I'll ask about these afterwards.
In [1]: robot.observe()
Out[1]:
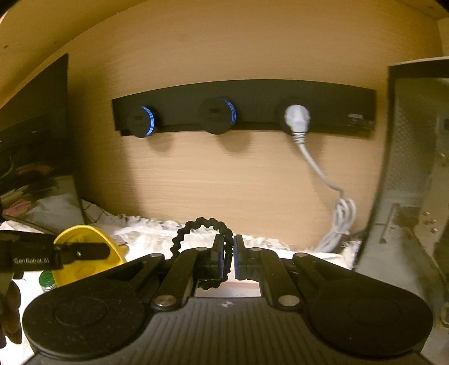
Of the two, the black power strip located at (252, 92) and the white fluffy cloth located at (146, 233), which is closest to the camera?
the black power strip
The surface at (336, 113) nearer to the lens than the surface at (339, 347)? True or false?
false
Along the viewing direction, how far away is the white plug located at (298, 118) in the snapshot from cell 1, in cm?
25.9 centimetres
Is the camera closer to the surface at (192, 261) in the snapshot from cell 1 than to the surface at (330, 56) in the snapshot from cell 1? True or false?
true
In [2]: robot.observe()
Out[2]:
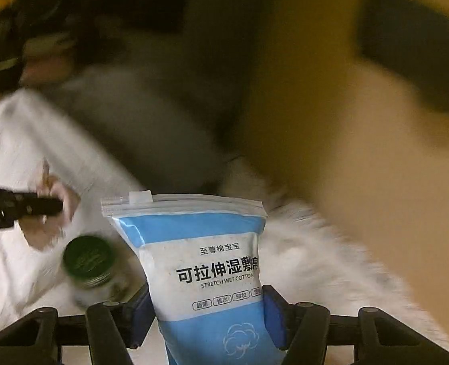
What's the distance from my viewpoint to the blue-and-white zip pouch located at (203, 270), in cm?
10.9 centimetres
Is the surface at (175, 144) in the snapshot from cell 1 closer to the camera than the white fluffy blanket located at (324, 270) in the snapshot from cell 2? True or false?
false
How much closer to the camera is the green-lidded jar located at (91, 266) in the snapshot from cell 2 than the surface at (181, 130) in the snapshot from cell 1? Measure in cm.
6.7 centimetres
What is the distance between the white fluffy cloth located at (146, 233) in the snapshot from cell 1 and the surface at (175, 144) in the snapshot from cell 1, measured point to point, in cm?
19.2 centimetres
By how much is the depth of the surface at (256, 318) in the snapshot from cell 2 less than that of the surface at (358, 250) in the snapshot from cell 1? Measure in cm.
20.6 centimetres
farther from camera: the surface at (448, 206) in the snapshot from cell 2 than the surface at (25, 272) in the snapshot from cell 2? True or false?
false
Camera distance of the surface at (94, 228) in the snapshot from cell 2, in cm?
40.3 centimetres
